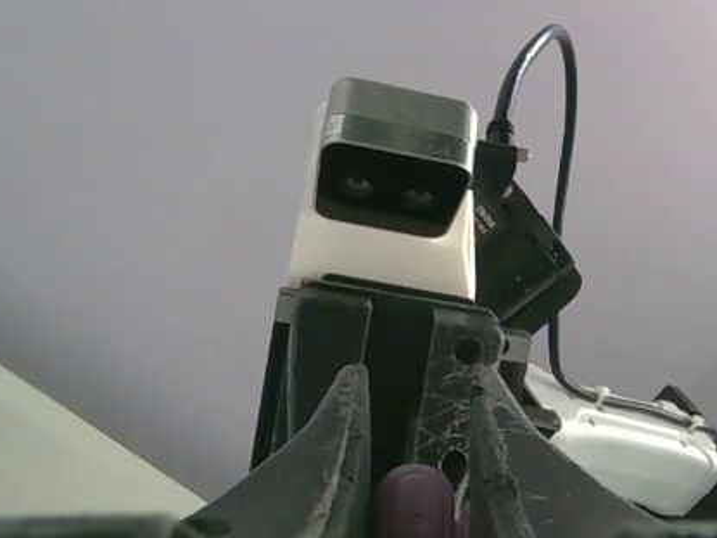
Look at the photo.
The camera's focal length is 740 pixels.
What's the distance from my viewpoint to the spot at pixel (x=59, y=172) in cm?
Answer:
78.4 centimeters
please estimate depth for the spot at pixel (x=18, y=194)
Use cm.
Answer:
79.6 centimeters
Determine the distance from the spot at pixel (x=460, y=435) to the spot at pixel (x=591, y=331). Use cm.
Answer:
59.9 centimeters
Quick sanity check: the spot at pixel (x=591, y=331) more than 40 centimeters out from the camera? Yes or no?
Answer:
Yes
